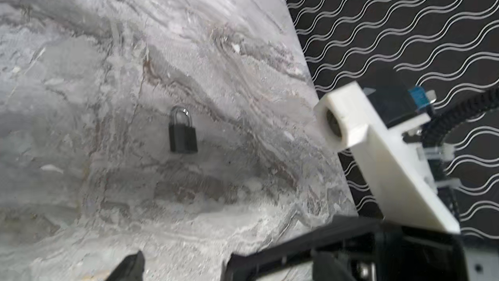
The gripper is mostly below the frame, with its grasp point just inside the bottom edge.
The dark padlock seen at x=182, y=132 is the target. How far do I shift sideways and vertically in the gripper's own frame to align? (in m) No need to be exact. Go 0.05 m to the left and 0.06 m down.
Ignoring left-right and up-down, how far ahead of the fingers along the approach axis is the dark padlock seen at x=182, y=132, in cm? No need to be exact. Something like 20 cm.
